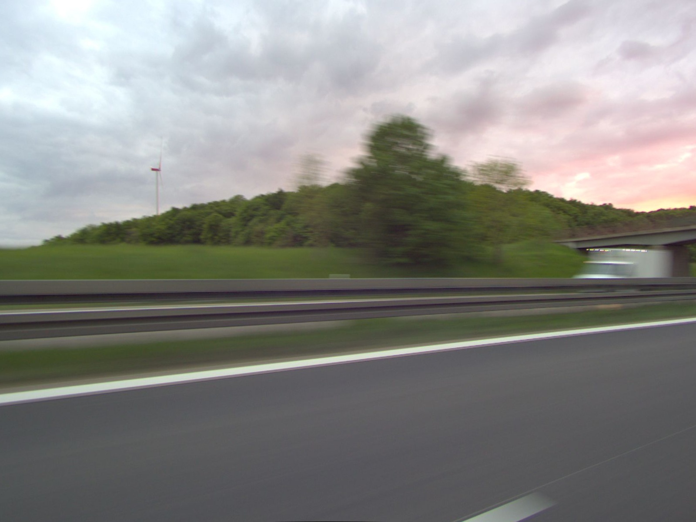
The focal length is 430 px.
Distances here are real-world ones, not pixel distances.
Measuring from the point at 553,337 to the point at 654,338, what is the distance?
7.80 ft

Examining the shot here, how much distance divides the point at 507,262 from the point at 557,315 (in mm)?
27175

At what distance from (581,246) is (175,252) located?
4646 cm

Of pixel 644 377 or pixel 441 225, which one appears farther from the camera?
pixel 441 225

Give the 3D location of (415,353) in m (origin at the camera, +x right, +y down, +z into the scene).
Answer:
(1.09, 1.44, 6.98)

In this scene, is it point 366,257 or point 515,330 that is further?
point 366,257

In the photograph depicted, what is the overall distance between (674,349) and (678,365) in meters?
1.45

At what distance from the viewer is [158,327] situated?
19.6 ft

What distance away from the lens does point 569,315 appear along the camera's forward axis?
12318 mm

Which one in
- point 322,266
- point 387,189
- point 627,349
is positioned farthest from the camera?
point 387,189

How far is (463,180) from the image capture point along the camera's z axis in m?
33.4

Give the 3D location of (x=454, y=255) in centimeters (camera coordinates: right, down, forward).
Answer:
(812, -45, 3314)

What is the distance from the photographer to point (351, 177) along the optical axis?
32114 mm

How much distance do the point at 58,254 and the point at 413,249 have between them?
912 inches

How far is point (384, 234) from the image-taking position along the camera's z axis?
115 feet

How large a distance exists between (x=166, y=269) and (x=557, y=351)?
2064 centimetres

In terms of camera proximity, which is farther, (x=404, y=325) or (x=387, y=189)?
(x=387, y=189)

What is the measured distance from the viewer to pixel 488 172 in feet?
120

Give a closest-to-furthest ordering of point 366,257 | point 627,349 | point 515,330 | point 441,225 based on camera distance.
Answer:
point 627,349 < point 515,330 < point 366,257 < point 441,225

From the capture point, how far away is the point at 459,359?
677cm

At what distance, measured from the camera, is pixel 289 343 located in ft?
24.6

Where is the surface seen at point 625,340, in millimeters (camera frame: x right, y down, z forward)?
(5650, 1553, 8965)

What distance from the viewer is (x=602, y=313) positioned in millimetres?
13427
